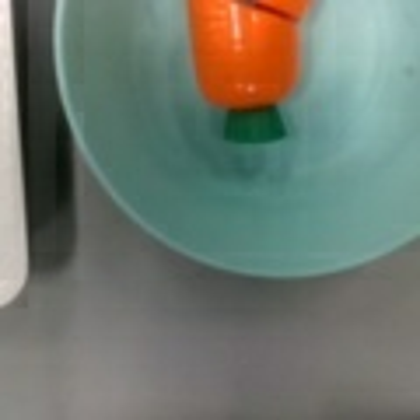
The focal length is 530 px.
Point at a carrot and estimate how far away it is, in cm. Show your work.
Position in the image: (246, 54)
Edge pixels: (197, 71), (295, 71)
Size in pixels = 295 - 197 = 98 px
Physical size ≈ 3.1 cm
Depth = focal length · physical size / size in pixels = 530 · 3.1 / 98 = 16.8 cm
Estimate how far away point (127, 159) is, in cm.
17.1
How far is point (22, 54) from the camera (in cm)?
19.2
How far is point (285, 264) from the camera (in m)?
0.168
